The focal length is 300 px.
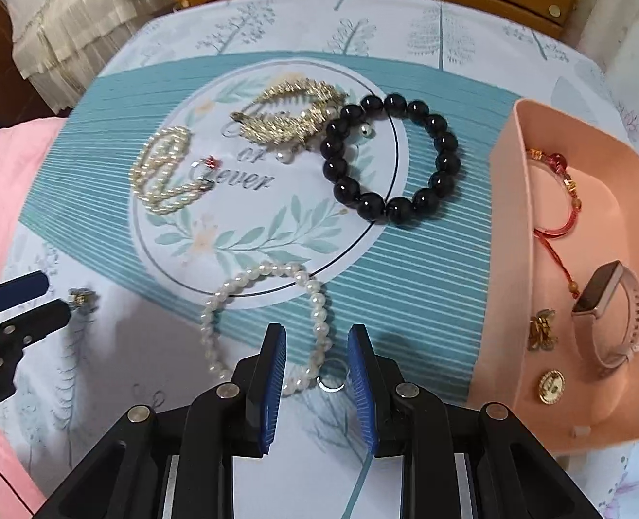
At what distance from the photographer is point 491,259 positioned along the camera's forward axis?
144mm

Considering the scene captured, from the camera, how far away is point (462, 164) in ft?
0.54

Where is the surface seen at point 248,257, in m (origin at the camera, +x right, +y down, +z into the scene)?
(-0.040, -0.001, 0.166)

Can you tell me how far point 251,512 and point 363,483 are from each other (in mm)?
70

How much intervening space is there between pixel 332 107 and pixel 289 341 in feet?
0.49

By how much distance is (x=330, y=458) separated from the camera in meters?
0.13

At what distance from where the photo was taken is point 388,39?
8.20 inches

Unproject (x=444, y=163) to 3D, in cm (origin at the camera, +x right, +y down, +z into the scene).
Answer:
(7.2, -5.5, 15.4)

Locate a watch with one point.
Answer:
(609, 317)

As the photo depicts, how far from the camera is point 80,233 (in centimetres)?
19.9

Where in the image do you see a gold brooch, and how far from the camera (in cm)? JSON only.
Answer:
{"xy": [298, 115], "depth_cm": 19.1}

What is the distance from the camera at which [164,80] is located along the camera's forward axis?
24.0 centimetres

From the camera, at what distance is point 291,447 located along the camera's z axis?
13.3 centimetres

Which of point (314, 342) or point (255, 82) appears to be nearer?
point (314, 342)

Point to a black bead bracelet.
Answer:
(393,164)

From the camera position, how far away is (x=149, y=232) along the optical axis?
0.604 feet

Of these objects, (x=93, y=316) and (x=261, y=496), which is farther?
(x=93, y=316)

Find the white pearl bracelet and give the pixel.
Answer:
(265, 322)

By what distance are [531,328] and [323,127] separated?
0.17 meters

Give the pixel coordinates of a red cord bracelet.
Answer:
(560, 215)

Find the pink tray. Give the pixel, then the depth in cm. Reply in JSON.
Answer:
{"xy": [507, 200], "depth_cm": 12.9}

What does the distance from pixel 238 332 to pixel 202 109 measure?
0.600 feet

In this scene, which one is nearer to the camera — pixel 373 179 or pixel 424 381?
pixel 424 381
